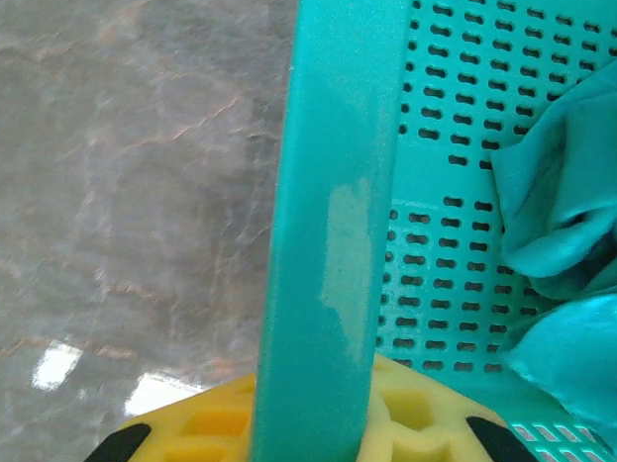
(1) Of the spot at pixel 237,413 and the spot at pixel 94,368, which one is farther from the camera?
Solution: the spot at pixel 94,368
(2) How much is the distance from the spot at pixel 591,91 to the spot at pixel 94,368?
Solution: 23.9 centimeters
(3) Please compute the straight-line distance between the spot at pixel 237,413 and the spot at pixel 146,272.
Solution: 10.2 centimeters
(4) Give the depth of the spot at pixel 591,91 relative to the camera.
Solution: 16.9 centimeters
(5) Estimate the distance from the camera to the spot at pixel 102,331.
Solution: 15.4 centimeters
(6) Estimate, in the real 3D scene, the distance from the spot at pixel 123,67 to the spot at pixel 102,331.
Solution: 10.5 centimeters
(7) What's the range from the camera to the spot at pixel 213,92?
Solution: 15.6 centimeters
